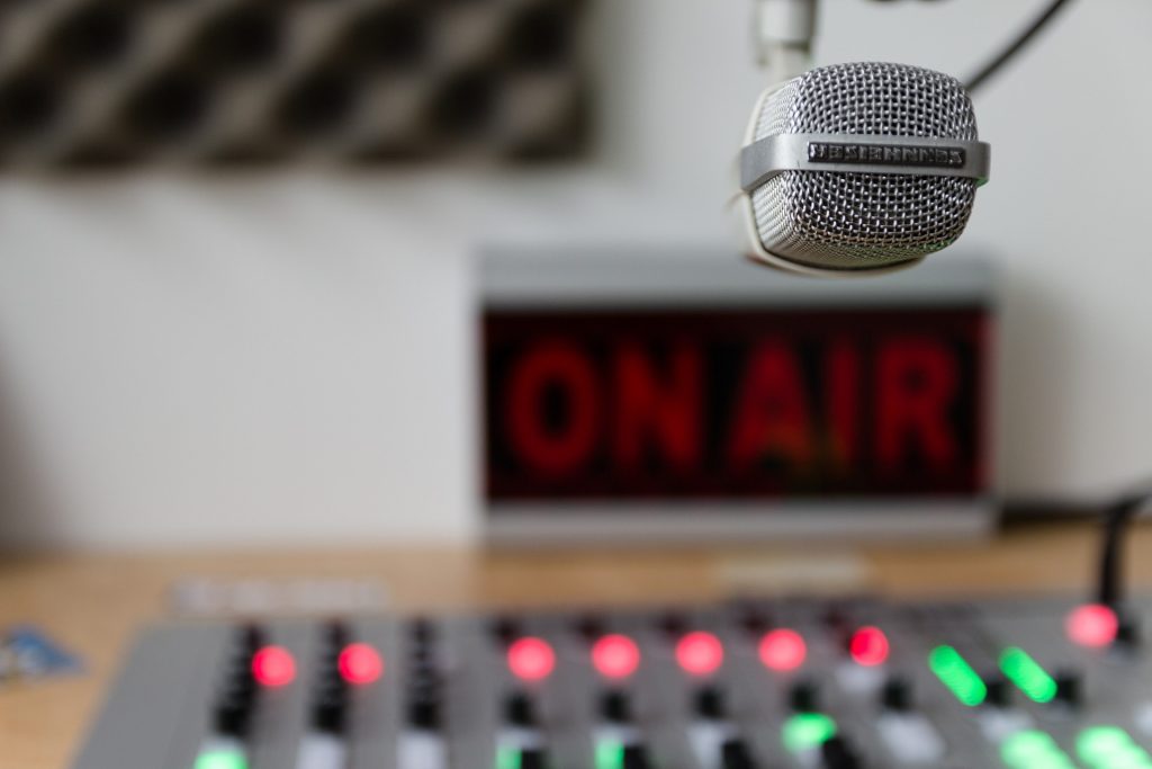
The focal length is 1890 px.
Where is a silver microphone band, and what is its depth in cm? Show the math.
Pixel: (862, 157)
Edges: (739, 157), (991, 157)
Apparent size = 991 - 739 = 252 px
Physical size ≈ 6.2 cm
Distance from the camera = focal length · physical size / apparent size = 1890 · 6.2 / 252 = 46.5 cm
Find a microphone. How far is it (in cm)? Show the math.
Pixel: (858, 169)
Edges: (740, 212), (975, 130)
Apparent size = √((975 - 740)² + (212 - 130)²) = 249 px
Physical size ≈ 6.2 cm
Distance from the camera = focal length · physical size / apparent size = 1890 · 6.2 / 249 = 47.1 cm
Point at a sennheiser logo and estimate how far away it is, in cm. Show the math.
Pixel: (885, 154)
Edges: (808, 151), (966, 158)
Apparent size = √((966 - 808)² + (158 - 151)²) = 158 px
Physical size ≈ 3.9 cm
Distance from the camera = focal length · physical size / apparent size = 1890 · 3.9 / 158 = 46.7 cm
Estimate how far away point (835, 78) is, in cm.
47.4
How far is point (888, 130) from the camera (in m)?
0.468
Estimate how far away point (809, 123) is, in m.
0.471
